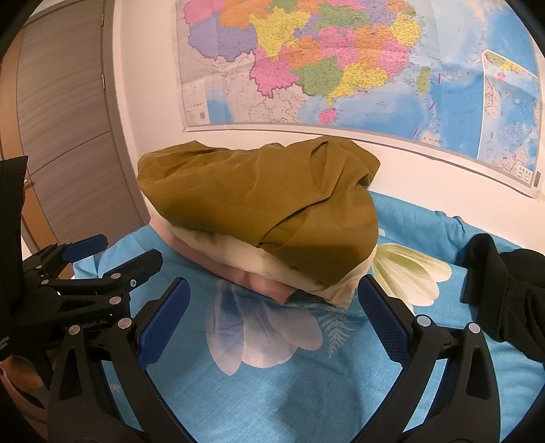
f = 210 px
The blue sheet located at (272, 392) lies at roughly 16.5 cm from the camera.
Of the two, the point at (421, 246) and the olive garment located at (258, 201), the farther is the point at (421, 246).
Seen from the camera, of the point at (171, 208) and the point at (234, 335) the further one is the point at (171, 208).
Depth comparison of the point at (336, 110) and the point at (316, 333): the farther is the point at (336, 110).
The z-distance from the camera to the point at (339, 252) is 19.3 cm.
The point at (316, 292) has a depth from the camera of 22.9 cm.
